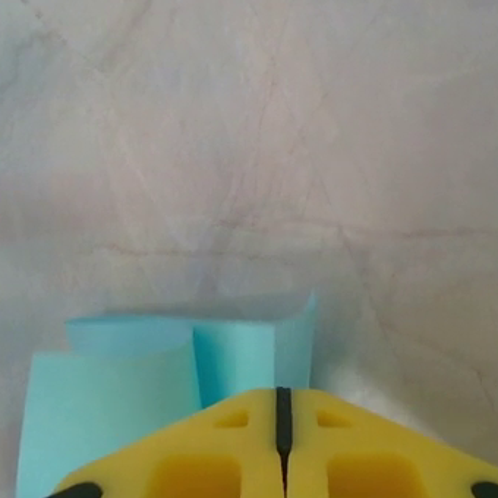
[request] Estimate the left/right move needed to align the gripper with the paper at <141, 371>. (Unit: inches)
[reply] left: 1
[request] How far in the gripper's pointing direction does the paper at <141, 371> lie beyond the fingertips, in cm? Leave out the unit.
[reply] 2
